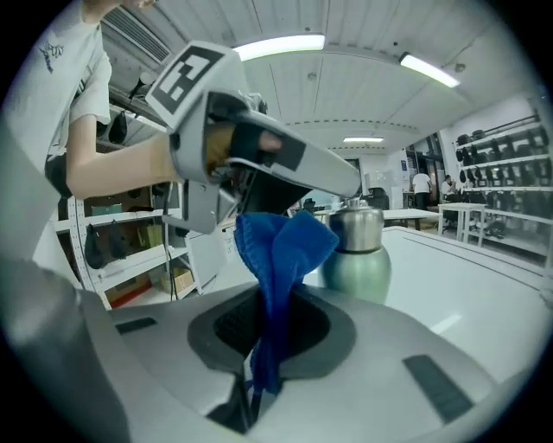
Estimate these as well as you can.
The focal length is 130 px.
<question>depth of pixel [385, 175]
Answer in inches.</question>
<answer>I'd say 147.6 inches.</answer>
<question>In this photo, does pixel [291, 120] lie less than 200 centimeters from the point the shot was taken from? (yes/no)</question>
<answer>no</answer>
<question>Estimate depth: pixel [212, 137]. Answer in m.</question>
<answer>Pixel [212, 137] sits about 0.073 meters away.</answer>
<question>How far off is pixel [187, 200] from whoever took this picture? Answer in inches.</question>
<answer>Pixel [187, 200] sits about 4.1 inches away.</answer>
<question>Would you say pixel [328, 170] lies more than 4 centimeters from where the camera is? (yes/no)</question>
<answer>yes</answer>
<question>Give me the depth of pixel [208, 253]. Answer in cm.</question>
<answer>Approximately 166.6 centimeters.</answer>
